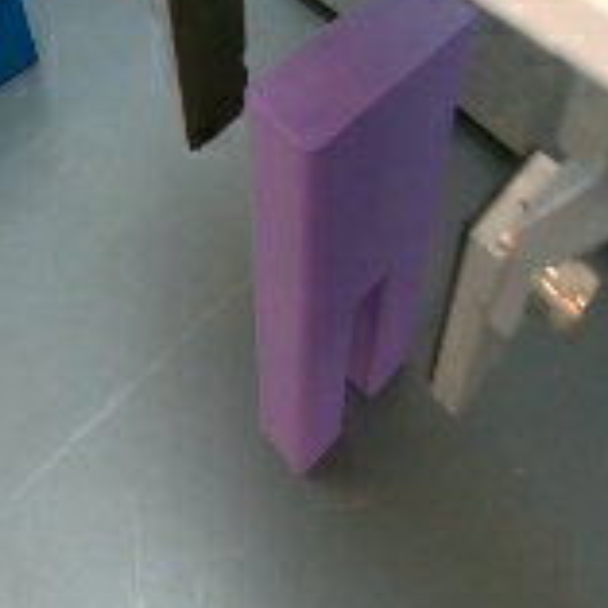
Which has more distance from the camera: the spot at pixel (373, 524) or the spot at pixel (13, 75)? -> spot at pixel (13, 75)
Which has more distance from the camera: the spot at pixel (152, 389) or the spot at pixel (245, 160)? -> spot at pixel (245, 160)
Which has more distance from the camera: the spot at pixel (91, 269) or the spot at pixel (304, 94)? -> spot at pixel (91, 269)
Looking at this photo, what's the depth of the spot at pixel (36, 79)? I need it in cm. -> 28.8
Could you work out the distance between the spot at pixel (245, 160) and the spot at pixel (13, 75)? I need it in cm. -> 12.1
